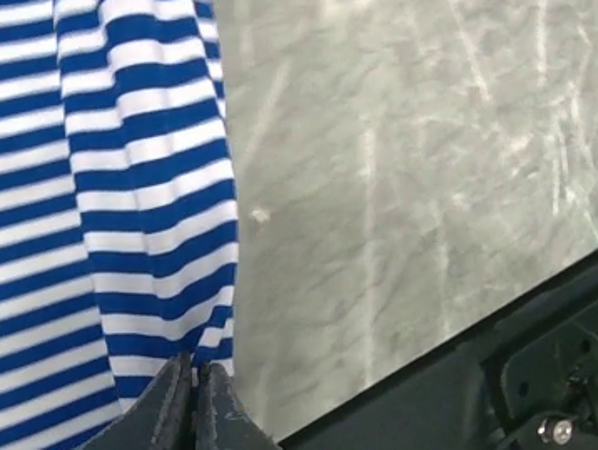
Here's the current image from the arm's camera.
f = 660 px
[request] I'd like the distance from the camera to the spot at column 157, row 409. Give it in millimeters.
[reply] About 106 millimeters
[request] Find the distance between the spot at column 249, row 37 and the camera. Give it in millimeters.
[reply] About 221 millimeters
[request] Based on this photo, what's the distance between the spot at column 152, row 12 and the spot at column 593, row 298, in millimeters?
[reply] About 221 millimeters
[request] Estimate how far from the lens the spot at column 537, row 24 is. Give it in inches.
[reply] About 11.6 inches
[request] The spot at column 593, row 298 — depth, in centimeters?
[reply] About 29.4 centimeters
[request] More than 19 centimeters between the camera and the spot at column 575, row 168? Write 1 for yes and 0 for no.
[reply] 1
